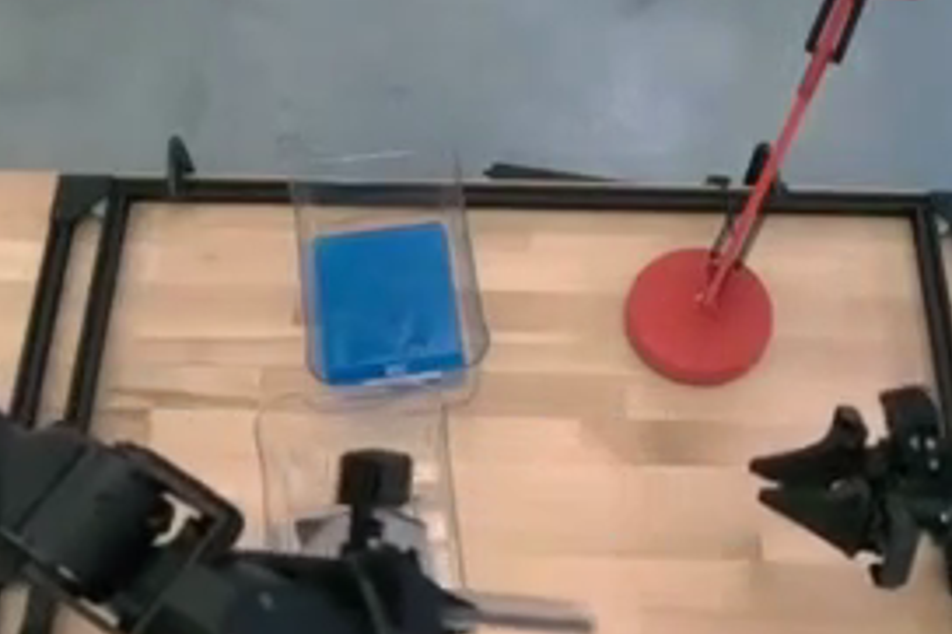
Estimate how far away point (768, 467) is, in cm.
86.9
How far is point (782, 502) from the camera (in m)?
0.823
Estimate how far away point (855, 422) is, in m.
0.883
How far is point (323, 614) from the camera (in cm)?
50.5
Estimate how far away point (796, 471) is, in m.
0.872
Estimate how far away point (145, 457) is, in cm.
54.2
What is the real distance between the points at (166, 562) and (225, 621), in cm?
5.9
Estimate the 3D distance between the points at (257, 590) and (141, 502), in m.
0.078
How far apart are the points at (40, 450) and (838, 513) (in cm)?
55.1
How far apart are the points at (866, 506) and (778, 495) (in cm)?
6.3
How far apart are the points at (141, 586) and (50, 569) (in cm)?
4.1
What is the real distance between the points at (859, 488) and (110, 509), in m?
0.520
